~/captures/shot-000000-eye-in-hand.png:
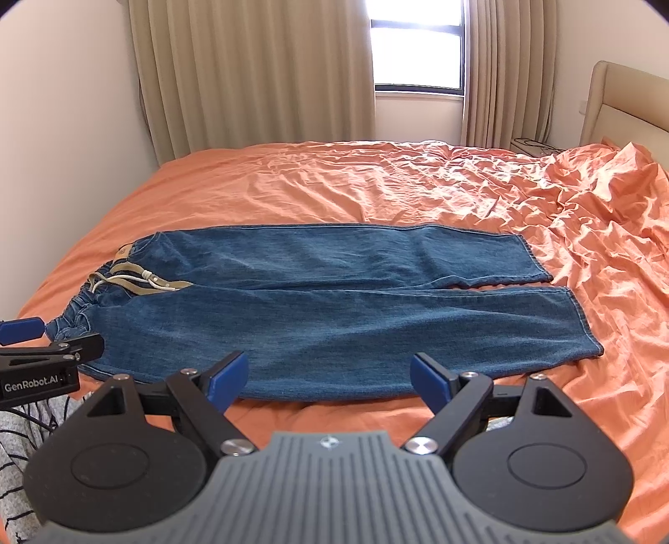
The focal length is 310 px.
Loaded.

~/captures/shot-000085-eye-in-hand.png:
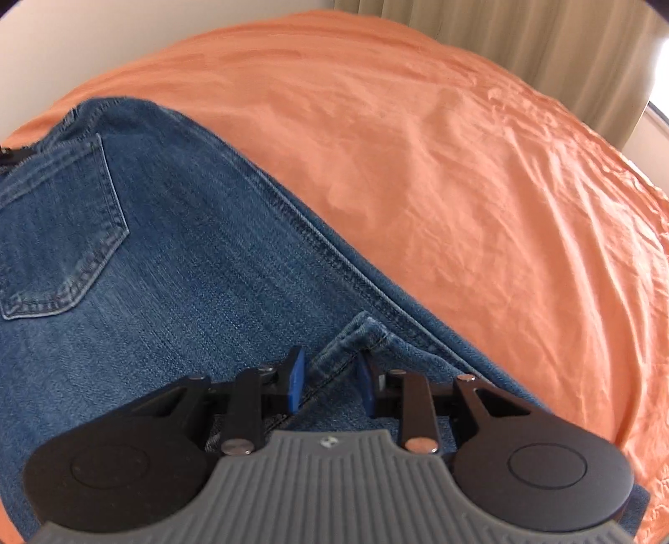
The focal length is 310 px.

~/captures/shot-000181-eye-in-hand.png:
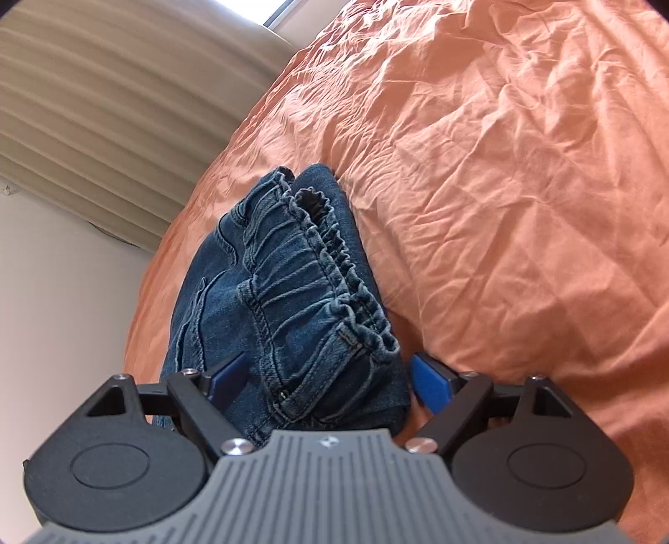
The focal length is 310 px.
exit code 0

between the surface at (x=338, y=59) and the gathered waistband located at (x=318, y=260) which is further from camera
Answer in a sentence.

The surface at (x=338, y=59) lies farther out.

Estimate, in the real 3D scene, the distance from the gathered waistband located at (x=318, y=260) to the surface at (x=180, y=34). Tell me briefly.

Estimated: 142.7cm.

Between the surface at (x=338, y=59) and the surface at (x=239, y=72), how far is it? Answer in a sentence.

I get 97.4cm.

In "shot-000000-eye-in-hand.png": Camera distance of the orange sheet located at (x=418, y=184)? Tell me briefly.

About 84.8cm from the camera.

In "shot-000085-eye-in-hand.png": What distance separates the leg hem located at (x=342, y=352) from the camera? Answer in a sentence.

I'd estimate 13.2cm.

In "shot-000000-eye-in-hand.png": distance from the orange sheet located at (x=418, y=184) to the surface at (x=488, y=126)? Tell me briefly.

approx 118.8cm

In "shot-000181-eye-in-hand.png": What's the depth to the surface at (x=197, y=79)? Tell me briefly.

106.9cm from the camera.

